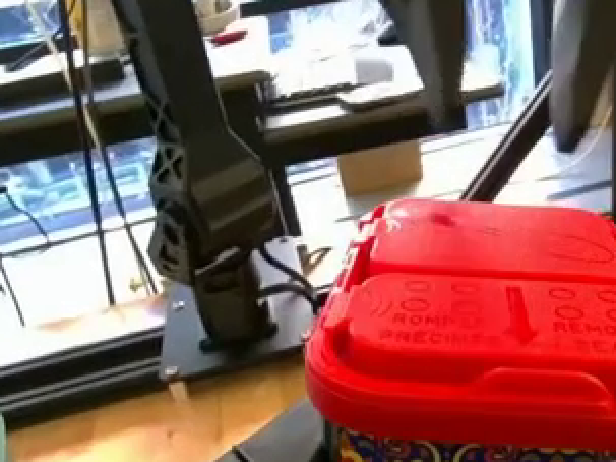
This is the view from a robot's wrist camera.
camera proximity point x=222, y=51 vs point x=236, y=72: point x=236, y=72
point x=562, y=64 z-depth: 15.4 cm
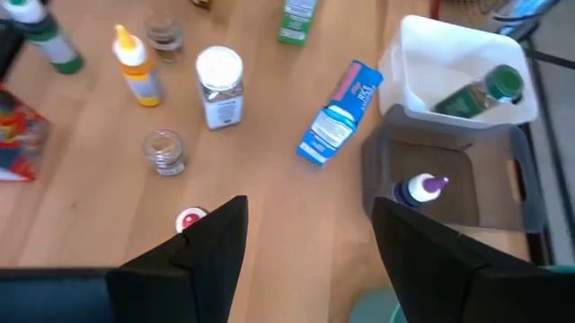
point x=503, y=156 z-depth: 39.4 cm
